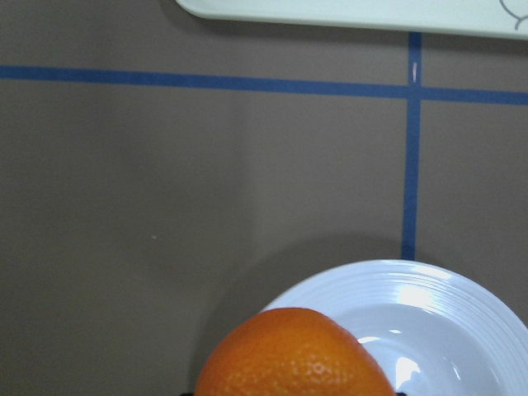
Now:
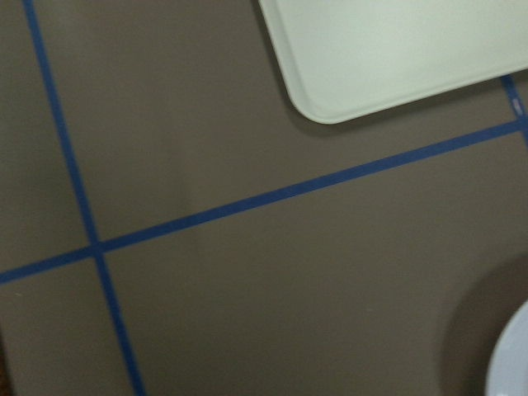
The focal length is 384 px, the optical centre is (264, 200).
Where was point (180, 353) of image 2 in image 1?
out of view
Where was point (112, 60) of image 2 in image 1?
out of view
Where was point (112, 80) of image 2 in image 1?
out of view
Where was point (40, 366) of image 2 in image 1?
out of view
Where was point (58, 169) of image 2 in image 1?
out of view
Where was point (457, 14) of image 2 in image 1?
out of view
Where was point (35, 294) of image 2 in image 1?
out of view
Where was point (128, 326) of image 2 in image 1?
out of view
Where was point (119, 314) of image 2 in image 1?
out of view
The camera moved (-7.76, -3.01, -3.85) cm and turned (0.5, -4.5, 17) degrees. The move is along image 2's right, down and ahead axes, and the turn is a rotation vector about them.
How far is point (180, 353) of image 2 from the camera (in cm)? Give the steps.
Match in image 1: out of view, so can't triangulate
Estimated depth ≈ 33.7 cm
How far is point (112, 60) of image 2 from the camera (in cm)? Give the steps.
Match in image 1: out of view, so can't triangulate
Estimated depth ≈ 36.4 cm
